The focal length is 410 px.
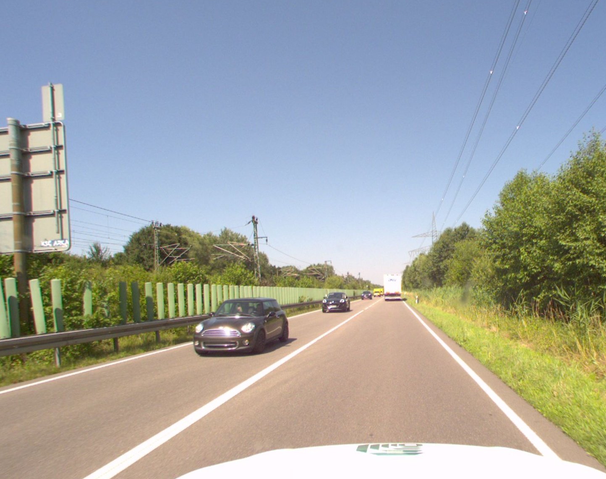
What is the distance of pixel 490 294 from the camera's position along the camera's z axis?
2362 cm

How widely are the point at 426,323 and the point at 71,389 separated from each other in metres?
13.9

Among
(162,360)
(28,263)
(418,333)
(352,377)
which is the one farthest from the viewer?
(418,333)

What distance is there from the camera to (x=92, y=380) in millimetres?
8152

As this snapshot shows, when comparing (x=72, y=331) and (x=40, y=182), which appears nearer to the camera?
(x=72, y=331)

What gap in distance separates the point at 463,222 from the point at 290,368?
43007 mm

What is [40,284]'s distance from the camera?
10.5m

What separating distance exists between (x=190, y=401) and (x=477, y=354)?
5961mm

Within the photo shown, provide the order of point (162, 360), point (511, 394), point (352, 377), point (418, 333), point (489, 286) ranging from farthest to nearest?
point (489, 286)
point (418, 333)
point (162, 360)
point (352, 377)
point (511, 394)

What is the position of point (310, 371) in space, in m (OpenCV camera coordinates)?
(0.19, 2.52, 7.77)

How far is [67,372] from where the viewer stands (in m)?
9.19

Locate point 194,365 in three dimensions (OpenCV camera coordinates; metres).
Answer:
(-2.27, 2.76, 9.35)

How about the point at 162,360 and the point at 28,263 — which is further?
the point at 28,263

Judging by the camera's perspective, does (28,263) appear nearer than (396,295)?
Yes

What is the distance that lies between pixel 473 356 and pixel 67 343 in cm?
926

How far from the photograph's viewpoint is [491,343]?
376 inches

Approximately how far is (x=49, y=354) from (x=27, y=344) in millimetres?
1560

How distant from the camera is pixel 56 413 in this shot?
588 cm

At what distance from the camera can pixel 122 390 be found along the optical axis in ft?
23.0

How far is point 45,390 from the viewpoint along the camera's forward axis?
7.55m

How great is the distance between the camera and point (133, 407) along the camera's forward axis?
5.97m

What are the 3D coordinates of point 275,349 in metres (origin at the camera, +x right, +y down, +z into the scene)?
(-0.66, 2.98, 11.21)

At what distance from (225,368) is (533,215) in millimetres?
14494
